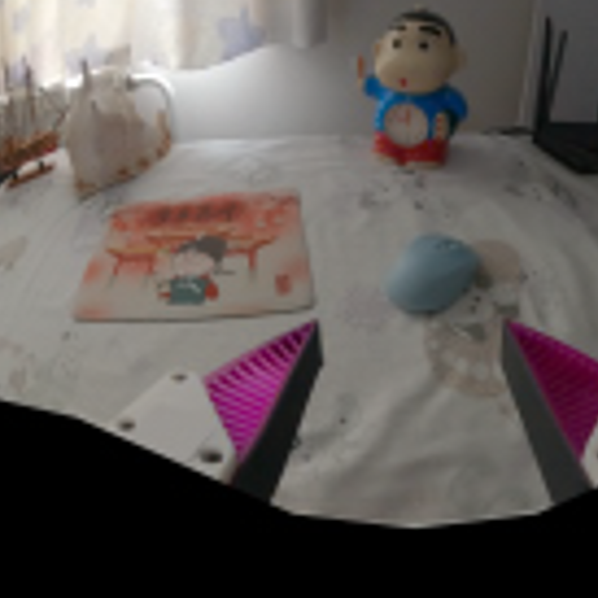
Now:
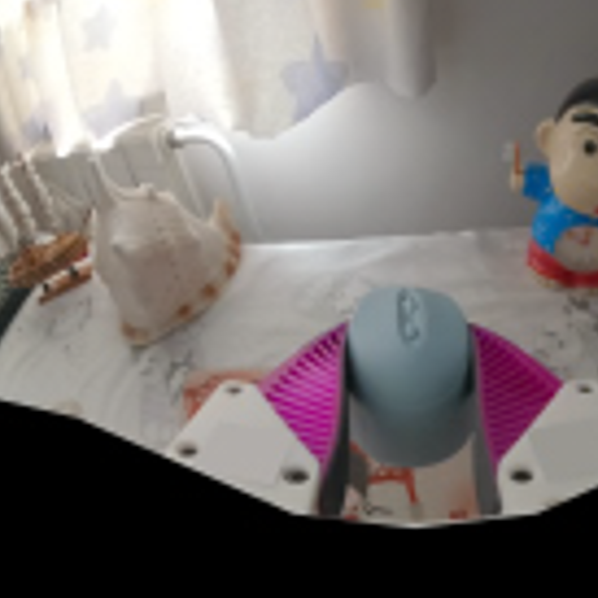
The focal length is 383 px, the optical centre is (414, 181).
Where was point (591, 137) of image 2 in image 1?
[397, 36]
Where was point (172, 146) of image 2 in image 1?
[129, 87]
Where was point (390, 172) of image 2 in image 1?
[292, 119]
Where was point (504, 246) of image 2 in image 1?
[359, 142]
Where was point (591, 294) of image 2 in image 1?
[420, 168]
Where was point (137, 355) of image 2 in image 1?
[81, 202]
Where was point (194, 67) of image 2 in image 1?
[157, 21]
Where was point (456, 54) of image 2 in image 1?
[346, 25]
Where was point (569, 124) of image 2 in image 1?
[387, 34]
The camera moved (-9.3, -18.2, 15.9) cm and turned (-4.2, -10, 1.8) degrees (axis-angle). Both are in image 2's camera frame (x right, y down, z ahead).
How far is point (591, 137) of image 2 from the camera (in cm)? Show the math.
Match in image 1: (397, 36)
Lens distortion: too large to triangulate
Estimated depth: about 29.0 cm
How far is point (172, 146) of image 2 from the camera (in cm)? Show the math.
Match in image 1: (129, 87)
Lens distortion: too large to triangulate
Estimated depth: about 58.5 cm
